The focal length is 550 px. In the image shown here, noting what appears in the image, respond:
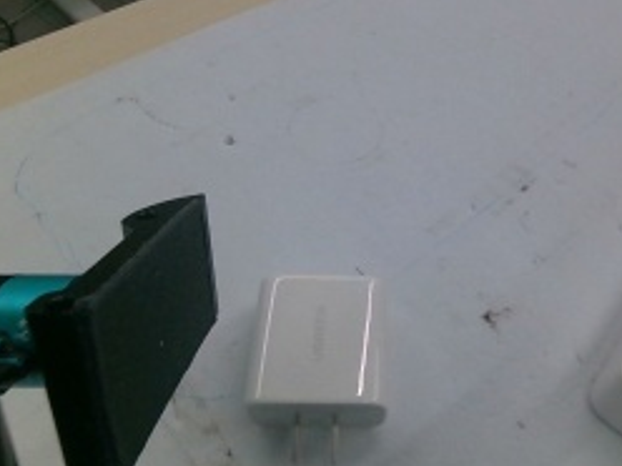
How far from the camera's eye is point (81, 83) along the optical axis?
12.53 inches

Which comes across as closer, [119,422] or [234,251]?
[119,422]

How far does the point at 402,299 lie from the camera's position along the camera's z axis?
22.8 centimetres

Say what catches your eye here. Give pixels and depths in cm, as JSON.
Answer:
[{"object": "small white rectangular plug-in charger", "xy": [314, 346], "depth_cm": 18.9}]

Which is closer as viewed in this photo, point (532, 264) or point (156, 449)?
point (156, 449)

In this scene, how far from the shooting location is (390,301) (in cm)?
22.8

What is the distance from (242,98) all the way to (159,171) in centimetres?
6.3

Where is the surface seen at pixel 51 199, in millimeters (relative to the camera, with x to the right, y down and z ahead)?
(-119, -16, 271)

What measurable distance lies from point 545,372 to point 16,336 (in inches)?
7.40

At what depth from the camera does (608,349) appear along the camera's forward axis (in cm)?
20.8

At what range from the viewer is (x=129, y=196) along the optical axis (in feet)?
0.88

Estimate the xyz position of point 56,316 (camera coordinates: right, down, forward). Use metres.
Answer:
(-0.029, 0.010, 0.068)

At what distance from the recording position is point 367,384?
0.18 m

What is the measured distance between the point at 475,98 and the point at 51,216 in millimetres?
223

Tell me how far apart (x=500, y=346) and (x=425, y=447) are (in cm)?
5.1

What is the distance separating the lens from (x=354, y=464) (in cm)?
19.2

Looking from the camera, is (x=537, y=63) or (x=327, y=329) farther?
(x=537, y=63)

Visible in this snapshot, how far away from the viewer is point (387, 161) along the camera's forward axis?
273mm
